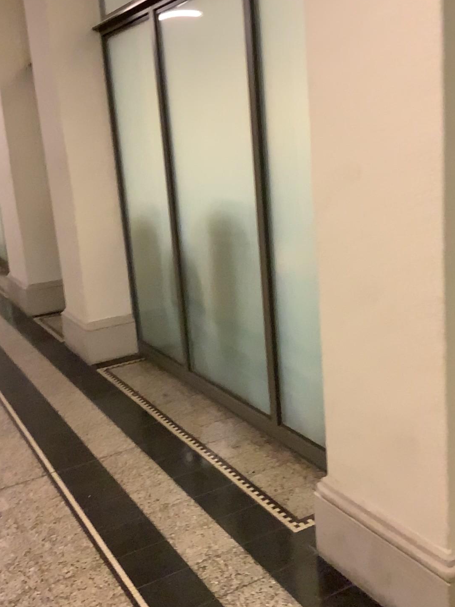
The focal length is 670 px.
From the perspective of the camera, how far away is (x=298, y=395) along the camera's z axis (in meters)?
3.01

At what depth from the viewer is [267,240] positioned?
3.03 meters

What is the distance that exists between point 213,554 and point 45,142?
2.98 m

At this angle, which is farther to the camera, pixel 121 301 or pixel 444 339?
pixel 121 301

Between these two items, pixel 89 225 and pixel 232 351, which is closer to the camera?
pixel 232 351

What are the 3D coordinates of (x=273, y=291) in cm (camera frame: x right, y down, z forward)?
(21, -6, 306)

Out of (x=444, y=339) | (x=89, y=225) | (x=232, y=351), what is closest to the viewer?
(x=444, y=339)

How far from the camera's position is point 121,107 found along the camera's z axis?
4396 millimetres

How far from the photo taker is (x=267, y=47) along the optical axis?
2.75 metres

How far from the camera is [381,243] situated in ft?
6.08

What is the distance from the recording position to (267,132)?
288 centimetres

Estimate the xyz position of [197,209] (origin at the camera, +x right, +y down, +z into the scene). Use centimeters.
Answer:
(-16, -51, 360)

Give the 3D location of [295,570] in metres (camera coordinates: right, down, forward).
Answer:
(0.23, 0.90, 2.31)

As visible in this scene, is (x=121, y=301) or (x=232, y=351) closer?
(x=232, y=351)

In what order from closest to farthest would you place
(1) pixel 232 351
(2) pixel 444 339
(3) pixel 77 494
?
(2) pixel 444 339 < (3) pixel 77 494 < (1) pixel 232 351

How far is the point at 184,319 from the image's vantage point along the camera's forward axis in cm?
406

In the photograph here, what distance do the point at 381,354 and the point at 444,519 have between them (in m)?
0.47

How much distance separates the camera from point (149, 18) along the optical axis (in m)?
3.66

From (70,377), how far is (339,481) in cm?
258

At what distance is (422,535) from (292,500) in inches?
34.5

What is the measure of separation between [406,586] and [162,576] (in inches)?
32.4

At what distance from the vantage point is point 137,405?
3.87m

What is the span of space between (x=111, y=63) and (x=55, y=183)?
0.87 meters
